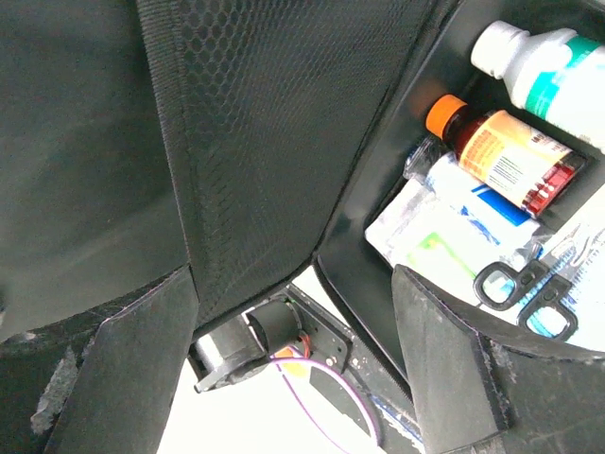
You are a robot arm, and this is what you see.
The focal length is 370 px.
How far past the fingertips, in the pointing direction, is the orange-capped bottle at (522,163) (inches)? Around 3.6 in.
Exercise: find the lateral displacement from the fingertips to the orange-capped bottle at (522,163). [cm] Right 13.3 cm.
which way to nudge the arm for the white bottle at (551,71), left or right Right.
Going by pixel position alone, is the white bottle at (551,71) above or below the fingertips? Above.
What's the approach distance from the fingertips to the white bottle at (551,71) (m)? Around 0.112 m.
